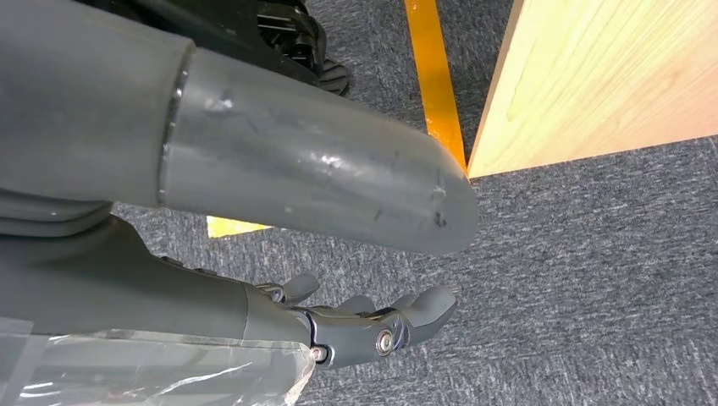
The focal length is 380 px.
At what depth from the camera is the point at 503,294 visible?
2.162 feet

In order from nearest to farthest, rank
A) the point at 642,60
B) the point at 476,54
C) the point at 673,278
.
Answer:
the point at 642,60
the point at 673,278
the point at 476,54

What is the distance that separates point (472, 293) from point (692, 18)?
490 millimetres

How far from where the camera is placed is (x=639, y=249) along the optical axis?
2.056 feet

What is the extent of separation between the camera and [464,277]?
0.677 meters

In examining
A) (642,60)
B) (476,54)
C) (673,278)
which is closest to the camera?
(642,60)

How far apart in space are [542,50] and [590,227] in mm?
454

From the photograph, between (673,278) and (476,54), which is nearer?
(673,278)

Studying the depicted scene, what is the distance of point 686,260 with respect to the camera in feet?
1.999

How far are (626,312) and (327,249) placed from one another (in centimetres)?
52.1

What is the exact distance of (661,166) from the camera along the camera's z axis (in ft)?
2.106

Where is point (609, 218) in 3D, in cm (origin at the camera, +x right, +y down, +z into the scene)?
(42.8, 3.0, 64.5)

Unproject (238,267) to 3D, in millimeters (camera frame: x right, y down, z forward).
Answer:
(-245, 135, 768)

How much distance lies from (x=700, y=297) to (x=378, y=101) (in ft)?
2.104

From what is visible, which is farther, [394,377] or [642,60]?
[394,377]

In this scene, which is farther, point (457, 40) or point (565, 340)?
point (457, 40)

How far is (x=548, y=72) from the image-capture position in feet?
1.135

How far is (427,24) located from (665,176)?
522mm

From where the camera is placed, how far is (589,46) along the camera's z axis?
12.28 inches

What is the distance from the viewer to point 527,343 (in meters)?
0.637

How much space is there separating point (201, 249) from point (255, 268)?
132 mm

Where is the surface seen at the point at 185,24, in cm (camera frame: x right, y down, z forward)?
(-11.1, -11.4, 24.1)

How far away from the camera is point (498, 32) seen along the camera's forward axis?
0.752 meters
